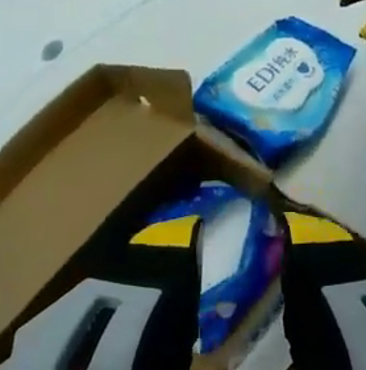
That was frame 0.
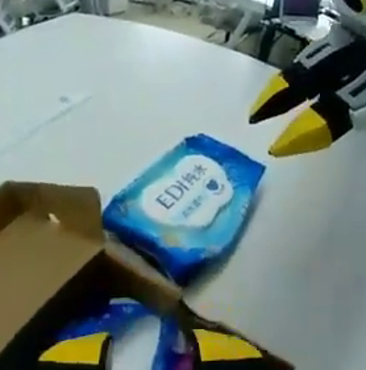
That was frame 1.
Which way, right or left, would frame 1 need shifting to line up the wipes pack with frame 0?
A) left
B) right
B)
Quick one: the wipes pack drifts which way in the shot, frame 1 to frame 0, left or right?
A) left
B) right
B)
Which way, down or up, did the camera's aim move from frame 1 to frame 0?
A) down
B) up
A)
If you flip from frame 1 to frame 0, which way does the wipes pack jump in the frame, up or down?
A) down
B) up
B)
